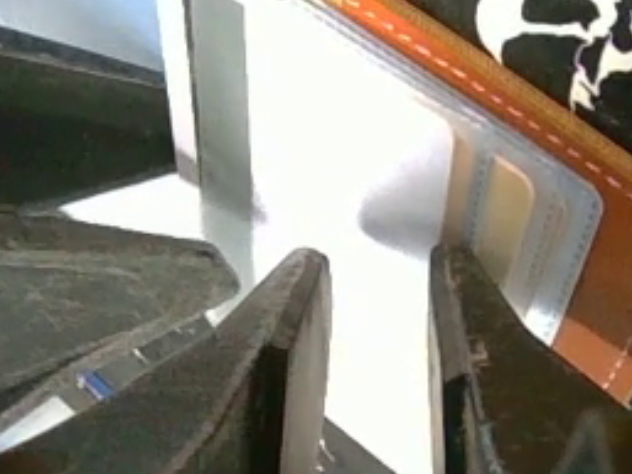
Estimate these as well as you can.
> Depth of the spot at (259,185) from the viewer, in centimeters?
18.3 centimeters
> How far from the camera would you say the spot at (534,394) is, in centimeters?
8.9 centimeters
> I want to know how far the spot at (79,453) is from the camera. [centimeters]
7.9 centimeters
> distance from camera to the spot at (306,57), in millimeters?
153 millimeters
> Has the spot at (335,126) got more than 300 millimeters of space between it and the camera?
No
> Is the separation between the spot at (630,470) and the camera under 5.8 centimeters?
Yes
